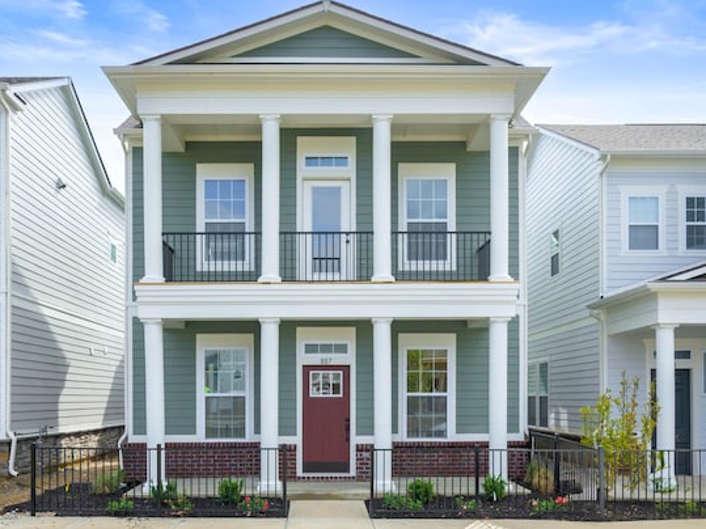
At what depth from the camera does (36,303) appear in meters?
17.4

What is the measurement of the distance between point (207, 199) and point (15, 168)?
3913mm

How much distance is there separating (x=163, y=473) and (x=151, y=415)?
1.66m

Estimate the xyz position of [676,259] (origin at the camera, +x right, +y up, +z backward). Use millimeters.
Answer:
(6990, 100, -17625)

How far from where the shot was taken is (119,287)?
82.2 feet

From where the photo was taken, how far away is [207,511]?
487 inches

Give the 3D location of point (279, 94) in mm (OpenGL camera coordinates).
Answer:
(-1340, 3096, -14647)

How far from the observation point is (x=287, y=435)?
16.0 metres

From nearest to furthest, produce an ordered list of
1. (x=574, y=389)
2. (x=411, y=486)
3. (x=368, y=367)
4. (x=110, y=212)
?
(x=411, y=486) → (x=368, y=367) → (x=574, y=389) → (x=110, y=212)

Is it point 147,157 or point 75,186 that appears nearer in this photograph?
point 147,157

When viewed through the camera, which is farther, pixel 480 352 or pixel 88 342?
pixel 88 342

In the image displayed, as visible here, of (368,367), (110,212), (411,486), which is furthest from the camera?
(110,212)

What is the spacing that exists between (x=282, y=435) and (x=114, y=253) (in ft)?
36.6

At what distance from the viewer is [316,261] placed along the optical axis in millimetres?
16094

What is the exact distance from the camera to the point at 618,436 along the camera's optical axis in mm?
14303

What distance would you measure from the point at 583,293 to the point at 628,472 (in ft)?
14.0

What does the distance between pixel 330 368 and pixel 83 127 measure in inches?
372

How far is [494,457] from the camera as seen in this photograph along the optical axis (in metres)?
14.3

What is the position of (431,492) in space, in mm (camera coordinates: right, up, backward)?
(1239, -3611, -12780)

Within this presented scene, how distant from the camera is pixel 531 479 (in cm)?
1447

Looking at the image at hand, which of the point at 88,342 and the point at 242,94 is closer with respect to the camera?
the point at 242,94

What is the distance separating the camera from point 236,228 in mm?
16401

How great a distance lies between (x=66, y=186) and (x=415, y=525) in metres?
12.4
